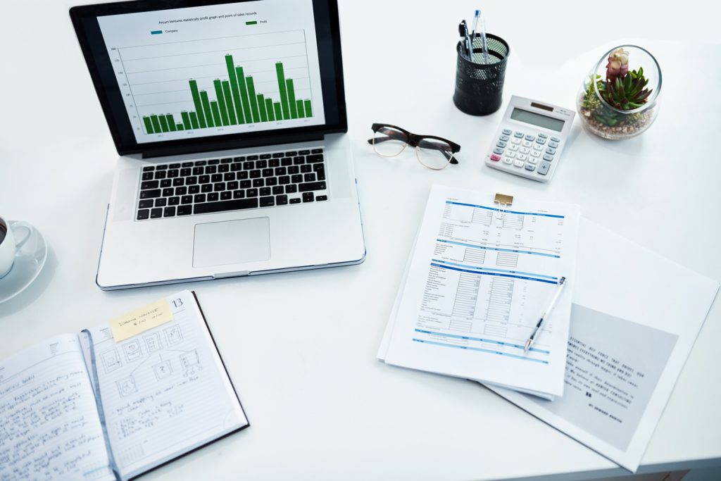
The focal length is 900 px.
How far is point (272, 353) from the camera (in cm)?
117.7
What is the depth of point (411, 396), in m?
1.137
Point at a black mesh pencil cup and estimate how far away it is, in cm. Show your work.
Position in the image: (481, 77)
Endpoints: (472, 115), (491, 34)
Size in the image = √((491 - 472)² + (115 - 34)²) = 83 px
Real size ≈ 12.5 cm
Depth = focal length · real size / size in the image = 900 · 12.5 / 83 = 135.5 cm
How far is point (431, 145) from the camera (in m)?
1.355
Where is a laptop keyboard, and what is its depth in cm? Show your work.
Position in the image: (232, 183)
Endpoints: (139, 194), (324, 173)
Size in the image = √((324 - 139)² + (194 - 173)²) = 186 px
Real size ≈ 27.2 cm
Depth = focal length · real size / size in the image = 900 · 27.2 / 186 = 131.6 cm
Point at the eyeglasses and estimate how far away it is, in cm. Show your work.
Position in the image: (422, 144)
Endpoints: (373, 136), (457, 160)
Size in the image = √((457 - 373)² + (160 - 136)²) = 87 px
Real size ≈ 13.2 cm
Depth = focal length · real size / size in the image = 900 · 13.2 / 87 = 136.6 cm
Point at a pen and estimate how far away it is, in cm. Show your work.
Position in the image: (545, 313)
Endpoints: (524, 351), (565, 277)
Size in the image = √((565 - 524)² + (351 - 277)²) = 85 px
Real size ≈ 11.0 cm
Depth = focal length · real size / size in the image = 900 · 11.0 / 85 = 116.5 cm
